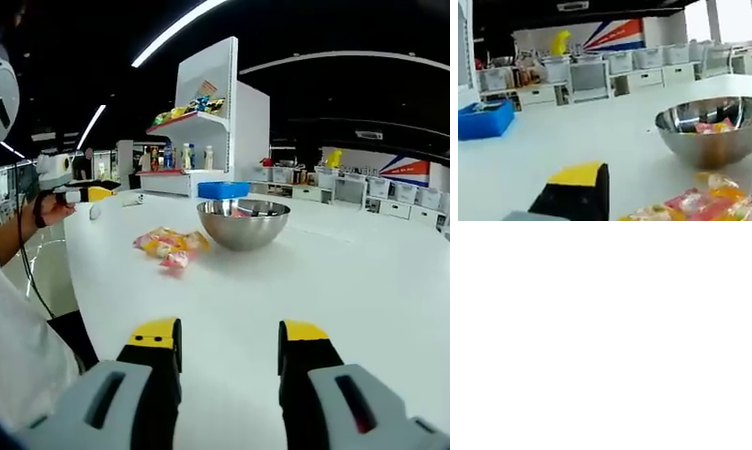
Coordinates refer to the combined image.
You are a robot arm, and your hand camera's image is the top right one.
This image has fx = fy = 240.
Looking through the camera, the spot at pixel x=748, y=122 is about 36.2 centimetres away.
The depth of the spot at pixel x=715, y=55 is 257.0 centimetres.
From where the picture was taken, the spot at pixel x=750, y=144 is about 28.6 centimetres away.
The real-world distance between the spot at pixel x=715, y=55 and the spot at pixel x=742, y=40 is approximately 266.3 centimetres.
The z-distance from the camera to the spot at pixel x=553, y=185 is 9.9 centimetres.
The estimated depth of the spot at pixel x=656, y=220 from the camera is 24.7 centimetres.
